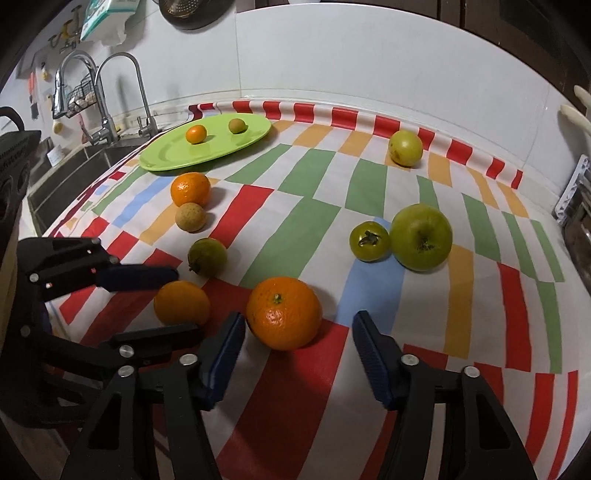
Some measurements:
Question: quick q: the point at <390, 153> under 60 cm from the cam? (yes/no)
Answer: Yes

